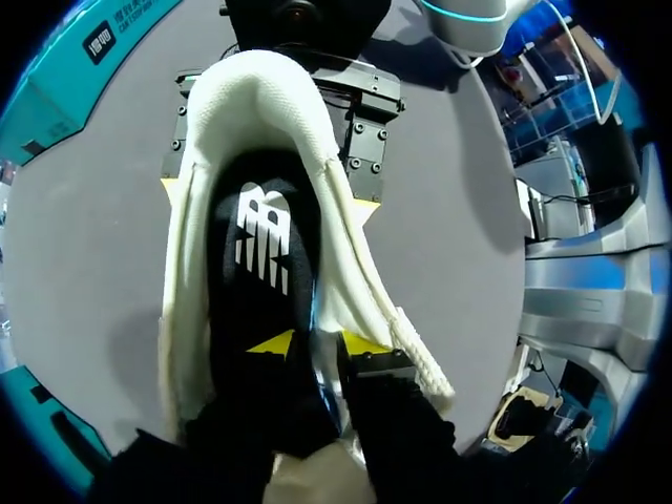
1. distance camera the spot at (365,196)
It's roughly 11.1 cm from the lens.
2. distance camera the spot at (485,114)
It's roughly 23.7 cm from the lens.
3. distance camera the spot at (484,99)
It's roughly 24.4 cm from the lens.
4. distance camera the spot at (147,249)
It's roughly 13.5 cm from the lens.
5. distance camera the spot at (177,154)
It's roughly 8.8 cm from the lens.
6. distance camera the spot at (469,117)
It's roughly 22.4 cm from the lens.
